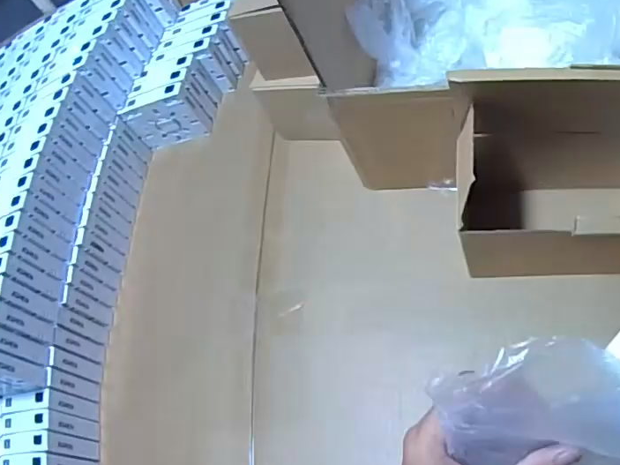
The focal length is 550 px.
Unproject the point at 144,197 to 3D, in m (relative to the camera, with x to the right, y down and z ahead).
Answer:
(-0.220, -0.051, 0.691)

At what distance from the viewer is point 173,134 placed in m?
0.692

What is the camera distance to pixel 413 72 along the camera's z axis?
1.561 ft

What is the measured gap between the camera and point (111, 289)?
630 millimetres

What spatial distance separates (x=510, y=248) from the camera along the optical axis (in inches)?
16.39

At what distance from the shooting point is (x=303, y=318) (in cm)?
54.3

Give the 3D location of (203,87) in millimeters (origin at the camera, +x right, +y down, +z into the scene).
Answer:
(-144, -184, 673)

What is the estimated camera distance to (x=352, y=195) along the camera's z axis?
59.3cm

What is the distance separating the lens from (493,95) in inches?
14.86

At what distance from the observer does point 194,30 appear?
26.15 inches

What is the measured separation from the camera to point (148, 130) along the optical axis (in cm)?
69.2
